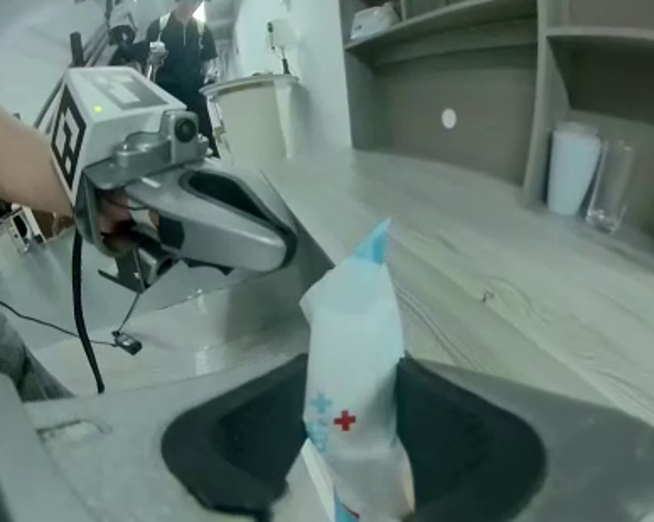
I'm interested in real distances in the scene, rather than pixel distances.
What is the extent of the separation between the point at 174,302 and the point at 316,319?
1033mm

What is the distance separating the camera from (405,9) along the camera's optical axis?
365 millimetres

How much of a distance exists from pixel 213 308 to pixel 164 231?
958 millimetres

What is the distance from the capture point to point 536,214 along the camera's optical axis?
31.3 centimetres

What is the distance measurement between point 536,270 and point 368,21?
2.475ft

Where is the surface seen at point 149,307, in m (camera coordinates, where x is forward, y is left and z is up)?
(0.934, 0.714, -0.197)

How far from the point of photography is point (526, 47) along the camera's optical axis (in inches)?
10.99

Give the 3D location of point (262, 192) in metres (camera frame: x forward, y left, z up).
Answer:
(0.173, 0.046, 0.047)

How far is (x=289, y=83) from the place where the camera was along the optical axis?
123.7 cm

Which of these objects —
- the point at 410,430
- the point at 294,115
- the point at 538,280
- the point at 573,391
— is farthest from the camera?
the point at 294,115

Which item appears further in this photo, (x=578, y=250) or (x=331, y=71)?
(x=331, y=71)

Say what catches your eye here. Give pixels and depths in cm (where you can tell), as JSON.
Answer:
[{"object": "small packet", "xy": [356, 389], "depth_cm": 10.3}, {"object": "white cup", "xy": [573, 170], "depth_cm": 25.7}, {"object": "glass", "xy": [612, 191]}]

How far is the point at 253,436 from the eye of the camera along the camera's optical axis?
74 mm

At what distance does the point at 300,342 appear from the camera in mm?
1048

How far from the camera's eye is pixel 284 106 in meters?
1.670

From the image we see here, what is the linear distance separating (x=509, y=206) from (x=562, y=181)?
9.5cm

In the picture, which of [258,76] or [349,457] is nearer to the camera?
[349,457]

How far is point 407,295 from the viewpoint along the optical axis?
0.239m
